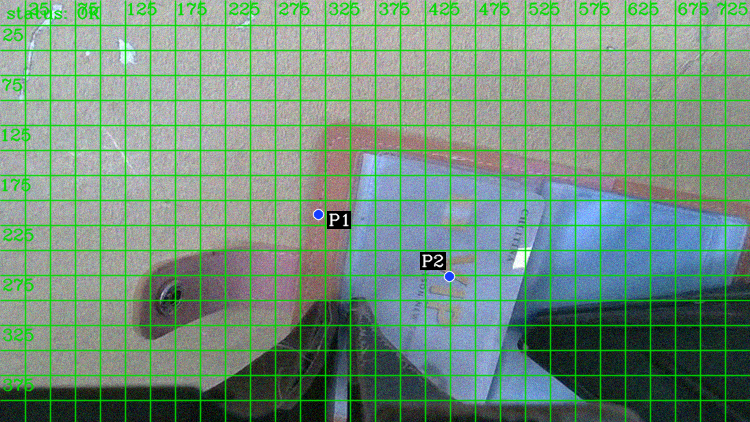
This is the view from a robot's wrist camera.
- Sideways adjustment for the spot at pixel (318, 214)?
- 0.3 inches left
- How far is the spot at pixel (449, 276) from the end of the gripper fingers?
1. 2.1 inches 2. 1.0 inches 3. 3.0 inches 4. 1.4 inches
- 4.
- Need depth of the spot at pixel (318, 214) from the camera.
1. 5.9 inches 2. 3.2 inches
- 1.
